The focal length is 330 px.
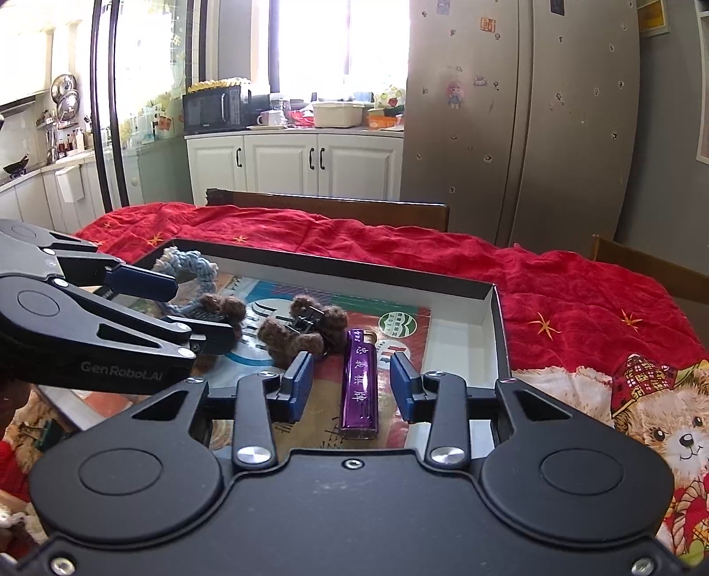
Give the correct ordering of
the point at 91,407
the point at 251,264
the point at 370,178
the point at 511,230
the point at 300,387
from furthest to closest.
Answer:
the point at 370,178
the point at 511,230
the point at 251,264
the point at 91,407
the point at 300,387

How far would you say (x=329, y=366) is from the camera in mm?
214

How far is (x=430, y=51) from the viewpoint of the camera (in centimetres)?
91.5

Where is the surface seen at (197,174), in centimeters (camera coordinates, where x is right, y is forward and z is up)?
(-96.6, 183.0, 65.5)

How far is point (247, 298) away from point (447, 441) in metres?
0.244

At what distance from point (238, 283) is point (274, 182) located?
1.544 metres

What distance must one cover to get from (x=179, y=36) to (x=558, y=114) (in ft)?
7.296

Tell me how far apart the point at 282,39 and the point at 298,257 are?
2.169 metres

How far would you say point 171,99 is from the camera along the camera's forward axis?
1645 millimetres

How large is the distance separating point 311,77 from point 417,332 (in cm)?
207.8

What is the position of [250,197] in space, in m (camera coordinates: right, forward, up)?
(-0.191, 0.582, 0.152)

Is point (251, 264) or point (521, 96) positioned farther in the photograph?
point (521, 96)

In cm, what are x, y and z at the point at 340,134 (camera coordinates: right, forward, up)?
(-5.9, 150.4, 70.3)

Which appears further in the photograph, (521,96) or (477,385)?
(521,96)

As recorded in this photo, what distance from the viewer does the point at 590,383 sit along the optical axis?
0.187 meters

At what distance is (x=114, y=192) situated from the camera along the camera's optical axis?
146.3cm

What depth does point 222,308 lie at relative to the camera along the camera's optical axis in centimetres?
22.0

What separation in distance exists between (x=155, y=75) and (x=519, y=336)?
2.275 meters

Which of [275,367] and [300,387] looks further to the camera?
[275,367]

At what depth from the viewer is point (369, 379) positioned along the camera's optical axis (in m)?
0.189

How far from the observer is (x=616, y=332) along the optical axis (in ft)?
0.766

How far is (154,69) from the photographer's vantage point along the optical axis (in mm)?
1476

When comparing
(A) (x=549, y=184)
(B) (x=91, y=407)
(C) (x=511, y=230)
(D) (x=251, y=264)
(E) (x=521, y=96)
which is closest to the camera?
(B) (x=91, y=407)
